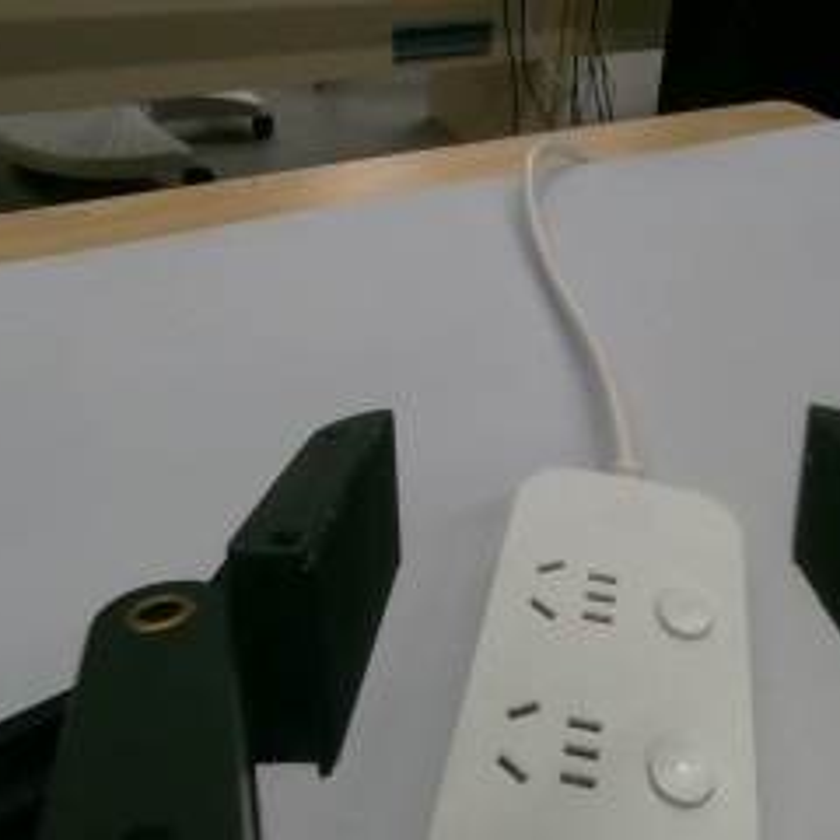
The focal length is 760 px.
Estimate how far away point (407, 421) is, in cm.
28.8
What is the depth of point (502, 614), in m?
0.193
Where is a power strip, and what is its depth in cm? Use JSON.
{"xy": [603, 747], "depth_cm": 16.9}
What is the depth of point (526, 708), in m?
0.174
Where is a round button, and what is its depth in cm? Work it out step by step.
Position in the image: (680, 768)
Endpoints: (659, 792), (701, 750)
Size in the image = √((701 - 659)² + (792 - 750)²) = 59 px
Actual size ≈ 1.3 cm
Distance = focal length × actual size / size in the image = 760 × 1.3 / 59 = 16.7 cm
